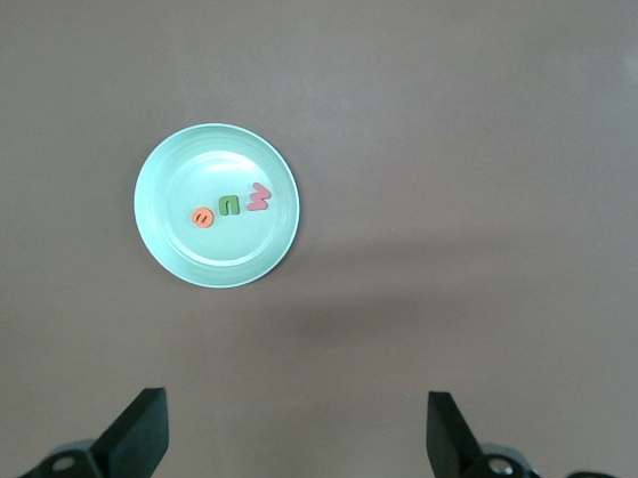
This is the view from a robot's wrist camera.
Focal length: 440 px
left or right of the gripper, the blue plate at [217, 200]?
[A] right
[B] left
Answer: [B] left
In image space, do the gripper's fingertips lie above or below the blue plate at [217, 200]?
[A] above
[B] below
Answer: [B] below
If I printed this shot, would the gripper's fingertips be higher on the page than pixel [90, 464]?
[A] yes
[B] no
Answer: [A] yes
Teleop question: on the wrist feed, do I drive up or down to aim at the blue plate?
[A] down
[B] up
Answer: [B] up
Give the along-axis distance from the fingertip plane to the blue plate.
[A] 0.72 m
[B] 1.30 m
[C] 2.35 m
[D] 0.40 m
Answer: [D] 0.40 m
